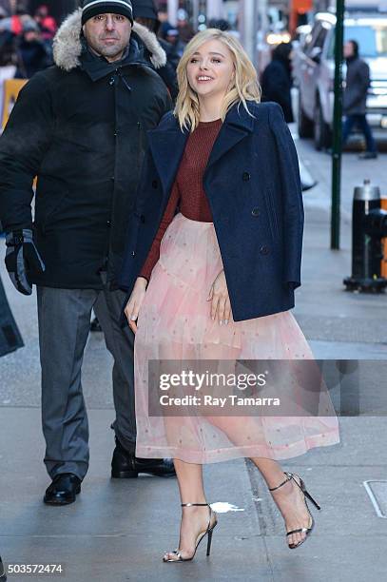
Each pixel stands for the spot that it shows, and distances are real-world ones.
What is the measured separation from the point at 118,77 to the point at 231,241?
1222 millimetres

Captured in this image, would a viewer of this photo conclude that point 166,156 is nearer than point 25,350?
Yes

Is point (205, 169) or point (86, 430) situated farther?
point (86, 430)

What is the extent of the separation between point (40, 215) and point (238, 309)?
126 centimetres

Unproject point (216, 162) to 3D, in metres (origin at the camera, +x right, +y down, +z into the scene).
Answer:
(0.08, -0.45, 4.77)

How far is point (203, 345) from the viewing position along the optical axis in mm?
4824

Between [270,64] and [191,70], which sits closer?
[191,70]

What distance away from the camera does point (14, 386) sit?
751 centimetres

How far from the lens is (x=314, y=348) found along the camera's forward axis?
835cm

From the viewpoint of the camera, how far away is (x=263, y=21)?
2802 cm

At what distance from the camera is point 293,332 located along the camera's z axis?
494cm

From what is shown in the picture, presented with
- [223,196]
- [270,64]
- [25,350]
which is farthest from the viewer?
[270,64]

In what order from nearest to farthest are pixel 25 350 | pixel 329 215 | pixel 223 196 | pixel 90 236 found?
pixel 223 196, pixel 90 236, pixel 25 350, pixel 329 215

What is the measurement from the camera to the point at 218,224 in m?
4.74

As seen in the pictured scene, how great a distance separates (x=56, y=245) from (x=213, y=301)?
1.09 meters

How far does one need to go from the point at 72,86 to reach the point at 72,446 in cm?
149

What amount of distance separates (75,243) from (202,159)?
988 millimetres

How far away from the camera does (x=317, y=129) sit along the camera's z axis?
70.1 ft

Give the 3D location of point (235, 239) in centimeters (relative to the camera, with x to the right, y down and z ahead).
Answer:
(14, -18, 473)

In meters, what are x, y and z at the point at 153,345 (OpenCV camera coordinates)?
(-0.14, 0.20, 4.88)

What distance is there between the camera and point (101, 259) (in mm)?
5645

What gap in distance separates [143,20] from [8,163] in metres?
2.65

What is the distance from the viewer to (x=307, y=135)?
23.8 meters
